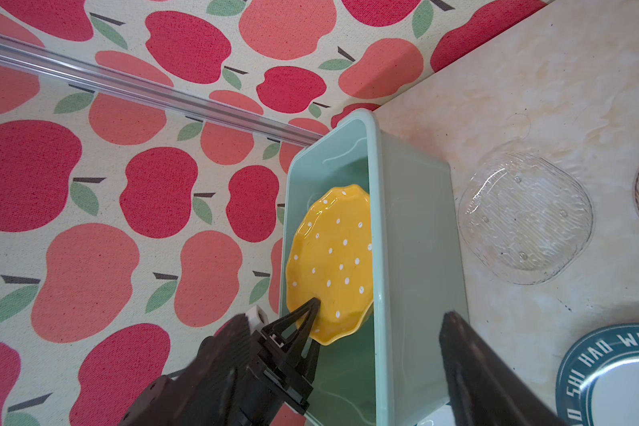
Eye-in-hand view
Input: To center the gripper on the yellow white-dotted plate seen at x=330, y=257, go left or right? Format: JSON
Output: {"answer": "left"}
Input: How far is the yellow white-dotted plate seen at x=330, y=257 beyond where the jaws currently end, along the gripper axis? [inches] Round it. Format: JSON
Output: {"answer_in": 9}
